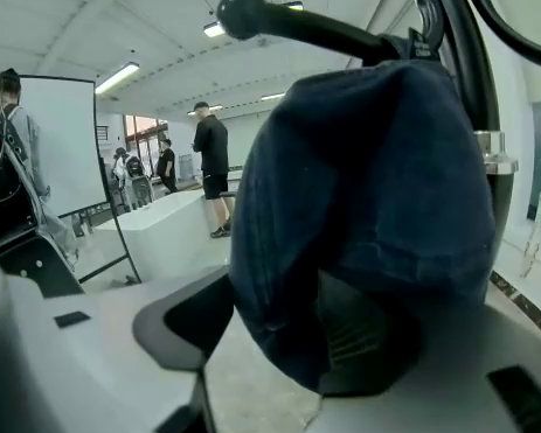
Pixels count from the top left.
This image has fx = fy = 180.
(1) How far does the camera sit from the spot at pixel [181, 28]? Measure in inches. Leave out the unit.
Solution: 54.6
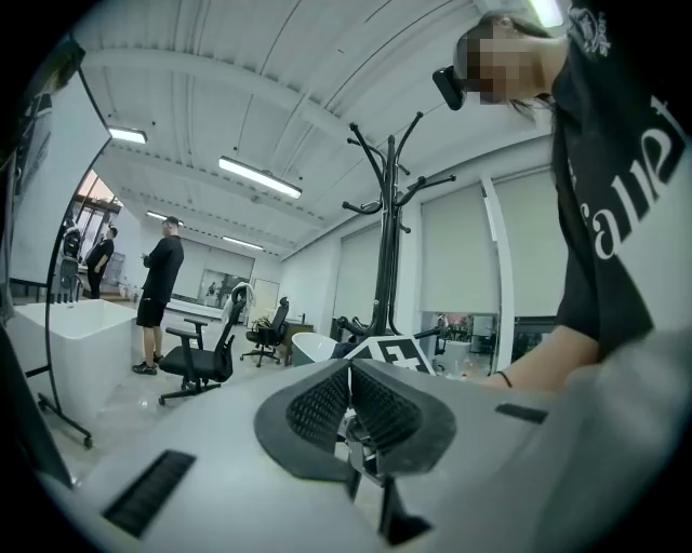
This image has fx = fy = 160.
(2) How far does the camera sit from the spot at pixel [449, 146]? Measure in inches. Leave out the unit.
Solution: 54.0
